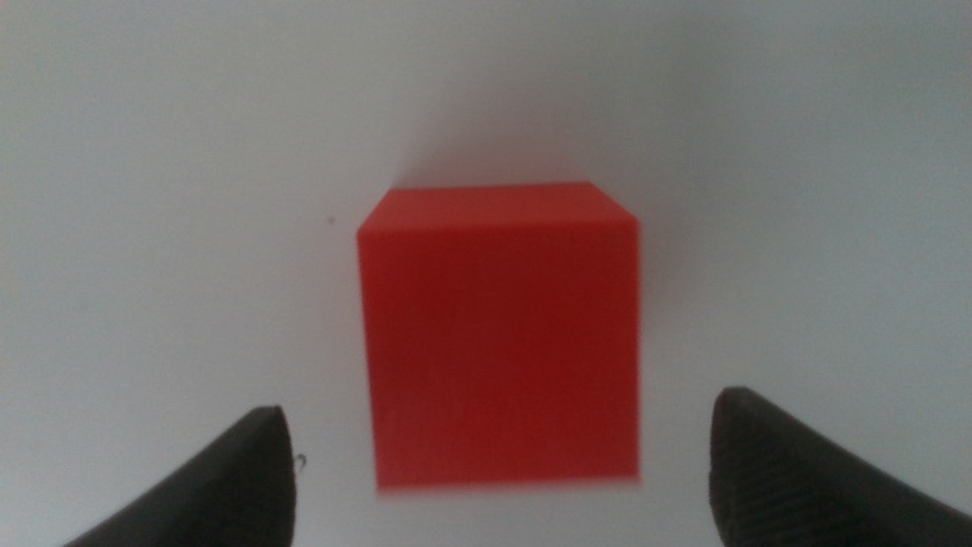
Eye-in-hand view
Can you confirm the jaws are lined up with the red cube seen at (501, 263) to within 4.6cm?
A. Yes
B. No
A.

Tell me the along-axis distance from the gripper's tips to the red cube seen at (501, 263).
13mm

